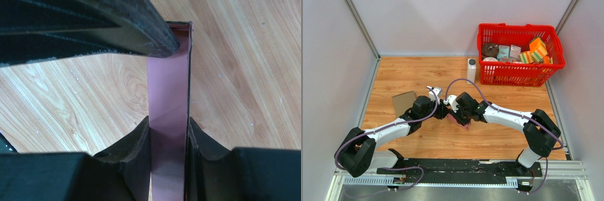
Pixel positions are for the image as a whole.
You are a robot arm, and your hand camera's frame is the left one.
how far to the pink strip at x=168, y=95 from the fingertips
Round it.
That's about 5 cm.

